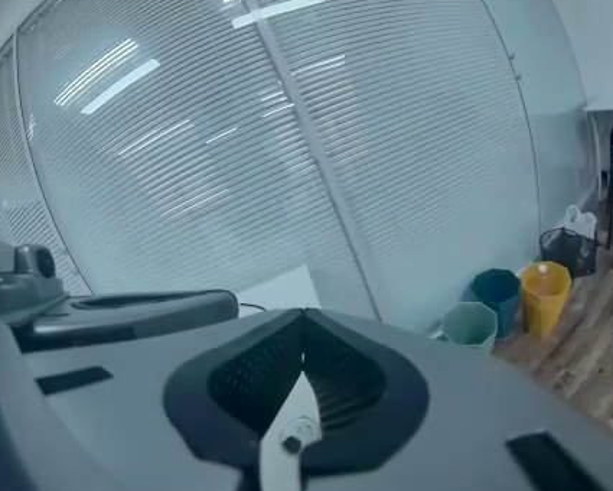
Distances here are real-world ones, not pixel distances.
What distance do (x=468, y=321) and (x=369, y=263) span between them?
0.503 m

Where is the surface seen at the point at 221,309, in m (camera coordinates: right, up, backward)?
(-0.049, -0.038, -0.123)

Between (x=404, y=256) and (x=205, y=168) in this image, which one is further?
(x=404, y=256)

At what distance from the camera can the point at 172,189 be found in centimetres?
62.7

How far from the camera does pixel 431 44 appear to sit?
505 millimetres

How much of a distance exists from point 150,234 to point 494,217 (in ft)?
4.525

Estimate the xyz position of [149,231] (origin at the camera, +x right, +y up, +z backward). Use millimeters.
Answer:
(-547, 30, -666)

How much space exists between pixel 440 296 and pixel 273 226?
78.2cm

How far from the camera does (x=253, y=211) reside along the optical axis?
683mm

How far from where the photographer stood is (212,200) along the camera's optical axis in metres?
0.655

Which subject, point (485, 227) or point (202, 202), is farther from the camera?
point (485, 227)

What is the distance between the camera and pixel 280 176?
0.653 metres

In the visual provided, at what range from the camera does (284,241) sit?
72.6 cm

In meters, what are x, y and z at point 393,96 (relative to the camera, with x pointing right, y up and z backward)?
(0.287, 0.481, -0.573)

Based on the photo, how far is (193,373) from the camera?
59 mm

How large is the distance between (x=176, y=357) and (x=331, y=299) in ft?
2.583

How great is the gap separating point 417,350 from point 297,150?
65.2cm

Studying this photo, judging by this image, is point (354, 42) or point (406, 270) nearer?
point (354, 42)

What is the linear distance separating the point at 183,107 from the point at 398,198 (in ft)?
2.532

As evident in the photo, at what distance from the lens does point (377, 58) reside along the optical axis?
0.523 meters

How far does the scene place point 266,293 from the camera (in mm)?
661
